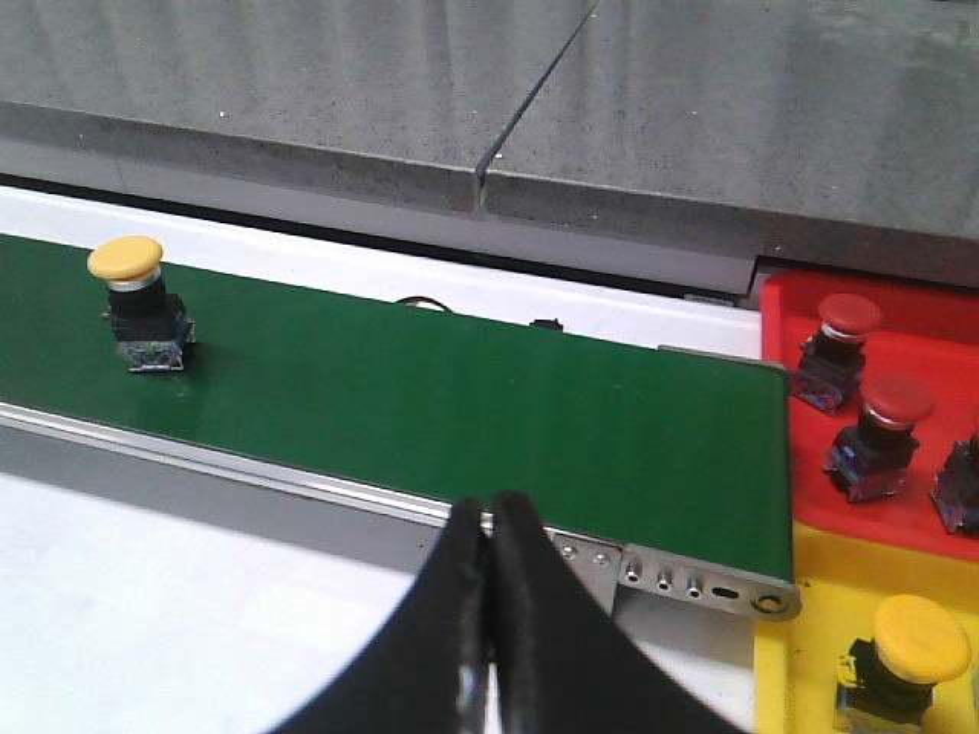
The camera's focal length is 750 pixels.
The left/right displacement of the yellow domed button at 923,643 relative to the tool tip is 176 mm right.
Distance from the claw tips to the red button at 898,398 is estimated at 378 mm.
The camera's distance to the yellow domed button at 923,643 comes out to 311 mm.
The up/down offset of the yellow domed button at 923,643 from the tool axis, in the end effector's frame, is 151 mm down.
